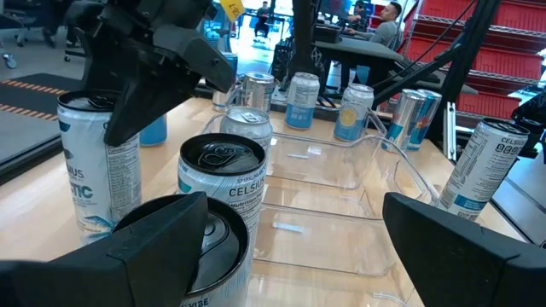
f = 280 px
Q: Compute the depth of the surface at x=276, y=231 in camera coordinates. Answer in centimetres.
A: Somewhere near 36.0 centimetres.
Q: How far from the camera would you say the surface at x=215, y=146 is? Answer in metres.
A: About 0.189 metres from the camera.
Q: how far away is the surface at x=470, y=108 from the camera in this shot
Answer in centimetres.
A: Maybe 224.7 centimetres.
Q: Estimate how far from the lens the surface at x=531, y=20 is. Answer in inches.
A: Somewhere near 80.6 inches.
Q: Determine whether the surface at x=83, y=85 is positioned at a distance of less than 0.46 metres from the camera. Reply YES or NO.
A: YES.
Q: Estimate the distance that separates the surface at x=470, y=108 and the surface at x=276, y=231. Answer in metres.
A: My estimate is 2.524 metres.
